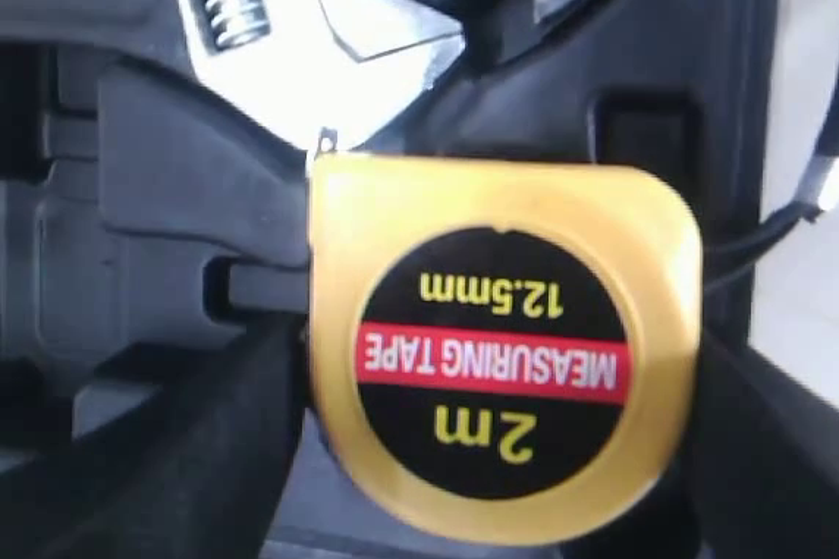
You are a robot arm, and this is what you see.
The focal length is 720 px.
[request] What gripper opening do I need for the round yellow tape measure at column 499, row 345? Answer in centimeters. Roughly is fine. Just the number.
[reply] 5
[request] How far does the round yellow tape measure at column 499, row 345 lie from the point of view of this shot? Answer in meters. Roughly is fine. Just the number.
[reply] 0.10
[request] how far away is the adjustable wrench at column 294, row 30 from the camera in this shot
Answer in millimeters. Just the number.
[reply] 145
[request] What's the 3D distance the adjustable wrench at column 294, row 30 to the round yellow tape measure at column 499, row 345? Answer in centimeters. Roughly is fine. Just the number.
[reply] 8
